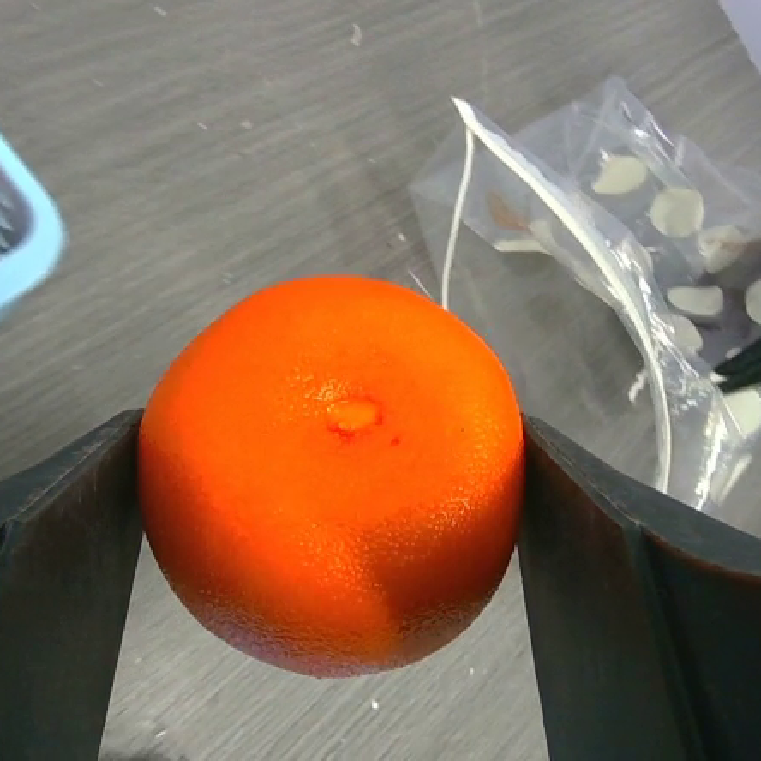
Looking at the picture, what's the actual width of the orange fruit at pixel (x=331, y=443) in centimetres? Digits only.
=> 7
